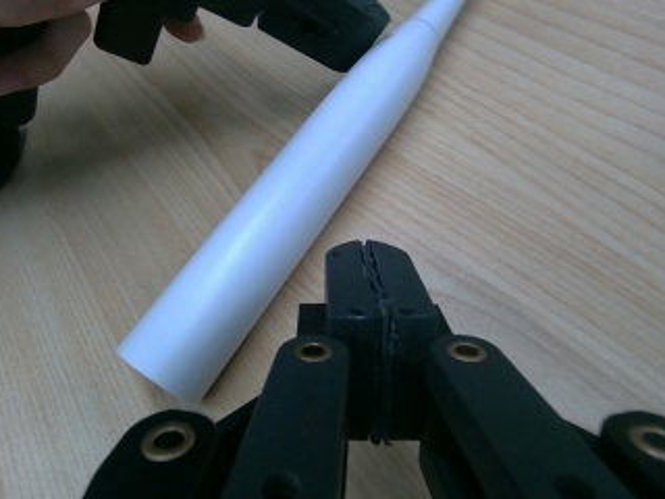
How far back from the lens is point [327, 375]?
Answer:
7 cm
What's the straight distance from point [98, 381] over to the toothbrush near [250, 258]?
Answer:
6 cm
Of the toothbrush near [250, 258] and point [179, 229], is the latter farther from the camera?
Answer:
Yes
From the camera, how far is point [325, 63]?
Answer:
16 cm
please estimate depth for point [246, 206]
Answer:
13 cm
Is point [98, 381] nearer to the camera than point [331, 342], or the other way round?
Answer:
Point [331, 342]
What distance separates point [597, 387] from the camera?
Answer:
11 cm
